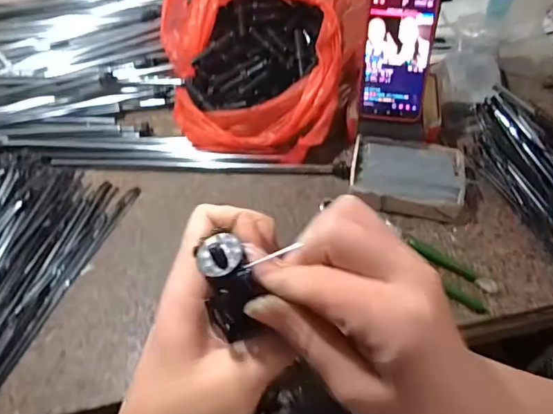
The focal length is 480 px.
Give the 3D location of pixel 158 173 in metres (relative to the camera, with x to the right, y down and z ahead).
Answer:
(-0.146, -0.046, 0.608)

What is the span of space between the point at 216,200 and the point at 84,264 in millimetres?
158

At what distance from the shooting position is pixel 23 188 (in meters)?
0.56

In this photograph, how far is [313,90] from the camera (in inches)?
21.58

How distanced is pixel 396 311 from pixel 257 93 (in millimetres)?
473

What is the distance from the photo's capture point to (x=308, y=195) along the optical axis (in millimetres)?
583

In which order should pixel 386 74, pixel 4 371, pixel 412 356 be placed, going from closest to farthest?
pixel 412 356, pixel 4 371, pixel 386 74

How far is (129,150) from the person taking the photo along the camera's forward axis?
2.041 ft

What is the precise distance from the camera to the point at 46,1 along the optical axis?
0.74 meters

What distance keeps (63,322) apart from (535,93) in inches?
26.71

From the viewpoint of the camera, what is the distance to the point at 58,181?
0.60m

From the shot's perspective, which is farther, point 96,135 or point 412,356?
point 96,135

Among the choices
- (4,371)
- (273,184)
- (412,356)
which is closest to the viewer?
(412,356)

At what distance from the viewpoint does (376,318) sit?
0.18m

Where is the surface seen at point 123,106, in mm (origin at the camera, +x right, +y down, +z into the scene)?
(-221, -150, 693)

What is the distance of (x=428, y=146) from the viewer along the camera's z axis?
57.7cm

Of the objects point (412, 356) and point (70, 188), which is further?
point (70, 188)

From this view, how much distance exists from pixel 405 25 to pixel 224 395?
0.45 m

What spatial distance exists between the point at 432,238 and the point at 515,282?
0.310ft

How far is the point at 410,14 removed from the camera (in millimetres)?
505

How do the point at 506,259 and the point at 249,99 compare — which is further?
the point at 249,99

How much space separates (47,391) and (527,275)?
0.49 meters

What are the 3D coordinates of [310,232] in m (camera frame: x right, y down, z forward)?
(0.015, 0.010, 0.203)
